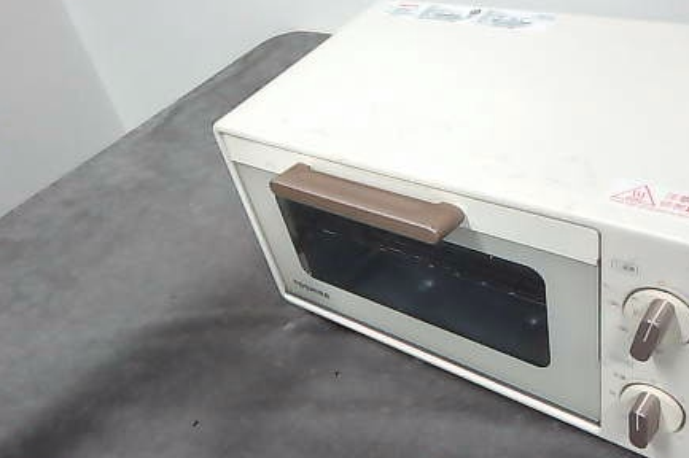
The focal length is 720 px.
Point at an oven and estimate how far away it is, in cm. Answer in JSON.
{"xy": [549, 113], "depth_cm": 42.8}
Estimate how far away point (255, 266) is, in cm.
72.0
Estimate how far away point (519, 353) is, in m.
0.476
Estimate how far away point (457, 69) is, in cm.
49.1
